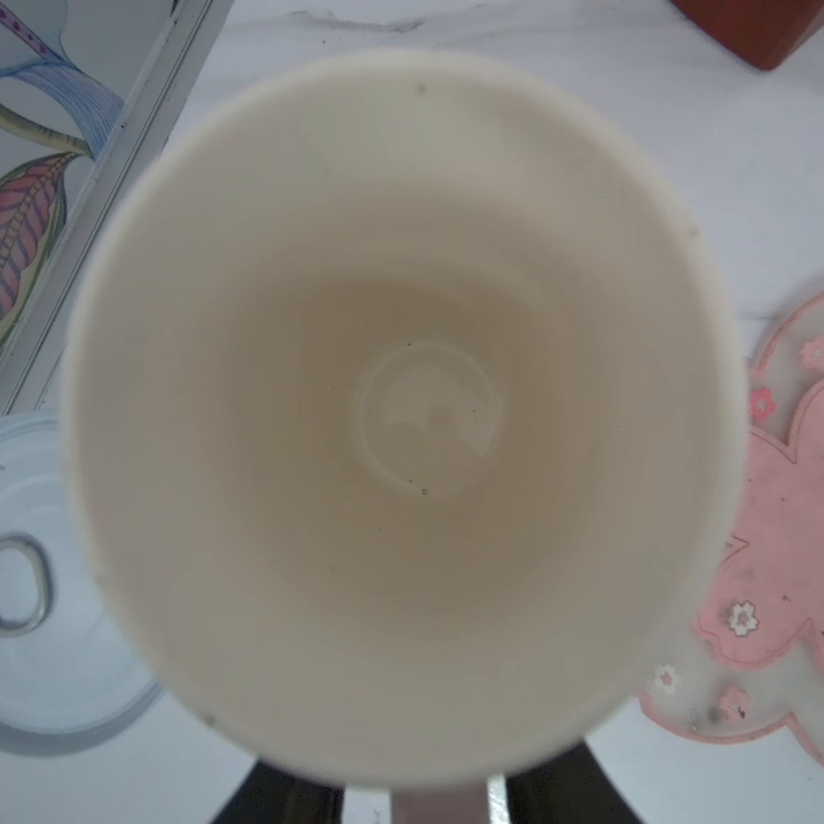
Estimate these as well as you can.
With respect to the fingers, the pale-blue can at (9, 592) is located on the left.
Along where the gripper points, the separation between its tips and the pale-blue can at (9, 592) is 1.9 centimeters.
